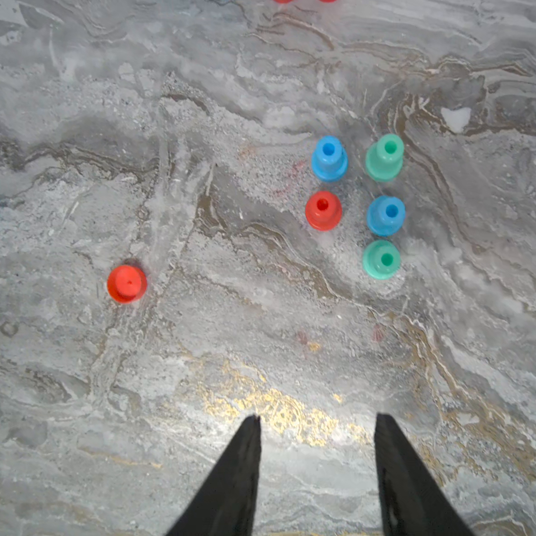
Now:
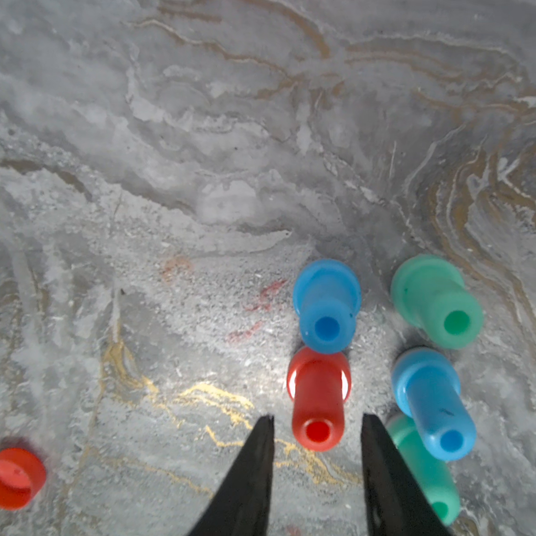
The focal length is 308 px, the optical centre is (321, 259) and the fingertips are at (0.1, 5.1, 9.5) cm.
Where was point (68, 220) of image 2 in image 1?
[194, 125]
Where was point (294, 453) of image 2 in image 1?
[305, 273]
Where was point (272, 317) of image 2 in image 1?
[298, 182]
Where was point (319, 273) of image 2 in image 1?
[325, 145]
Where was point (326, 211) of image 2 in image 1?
[330, 122]
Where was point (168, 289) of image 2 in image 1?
[241, 164]
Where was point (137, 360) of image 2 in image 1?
[218, 207]
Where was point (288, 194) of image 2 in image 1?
[311, 113]
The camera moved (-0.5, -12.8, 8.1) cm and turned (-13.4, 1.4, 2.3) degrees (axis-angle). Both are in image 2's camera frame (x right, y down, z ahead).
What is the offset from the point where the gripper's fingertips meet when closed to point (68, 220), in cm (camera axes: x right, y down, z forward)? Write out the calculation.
In image 1: (194, 125)
Lens distortion: small, but non-square pixels can throw off triangulation
Depth by eye ≈ 12.3 cm
Right of the camera ≈ -10.1 cm
Down from the camera ≈ -1.4 cm
Offset = (right, down, depth) - fingertips = (-10.1, -1.4, 12.3) - (0.1, 5.1, 9.5) = (-10.2, -6.5, 2.8) cm
Between the fingers? no
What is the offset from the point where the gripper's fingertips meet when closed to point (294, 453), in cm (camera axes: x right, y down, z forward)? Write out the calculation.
In image 1: (305, 273)
Lens distortion: small
With the camera's turn undone = (305, 273) rotated by (13.4, -1.4, -2.3) degrees = (296, 201)
Disparity in y = 201 - 453 = -252 px
Pixels from centre = 201 - 259 = -58 px
Depth = (focal length · move down - pixels from centre · move ahead) / disparity = (308 · (-12.8) - (-58) · 8.1) / (-252) = (-3942.4 - (-469.8)) / (-252) = -3472.6 / (-252) = 13.8 cm
Right of the camera ≈ -1.2 cm
Down from the camera ≈ 8.1 cm
Offset = (right, down, depth) - fingertips = (-1.2, 8.1, 13.8) - (0.1, 5.1, 9.5) = (-1.3, 3.0, 4.3) cm
Between the fingers? no
